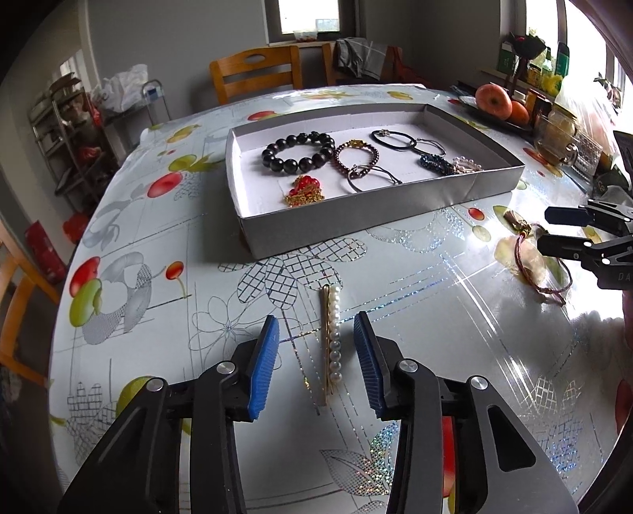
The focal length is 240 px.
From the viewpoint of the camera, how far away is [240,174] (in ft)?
0.775

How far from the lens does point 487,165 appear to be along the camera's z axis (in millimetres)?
235

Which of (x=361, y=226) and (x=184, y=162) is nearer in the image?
(x=361, y=226)

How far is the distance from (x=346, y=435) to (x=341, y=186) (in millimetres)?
193

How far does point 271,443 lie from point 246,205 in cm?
17.8

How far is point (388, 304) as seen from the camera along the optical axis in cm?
13.9

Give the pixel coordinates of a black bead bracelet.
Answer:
(299,152)

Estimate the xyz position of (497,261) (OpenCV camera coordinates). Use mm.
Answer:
(141, 0, 151)

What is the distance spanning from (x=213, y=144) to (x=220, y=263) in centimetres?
24.7

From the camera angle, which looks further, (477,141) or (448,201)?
(477,141)

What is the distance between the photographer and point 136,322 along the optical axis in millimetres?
136

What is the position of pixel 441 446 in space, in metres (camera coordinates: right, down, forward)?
(0.031, 0.047, 0.042)

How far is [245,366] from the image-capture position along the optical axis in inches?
3.16

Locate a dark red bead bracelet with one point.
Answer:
(358, 152)

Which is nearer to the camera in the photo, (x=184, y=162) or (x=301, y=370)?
(x=301, y=370)

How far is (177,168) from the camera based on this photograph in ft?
0.921

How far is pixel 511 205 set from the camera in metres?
0.194

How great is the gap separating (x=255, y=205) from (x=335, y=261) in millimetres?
91

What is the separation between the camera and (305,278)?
0.154 meters
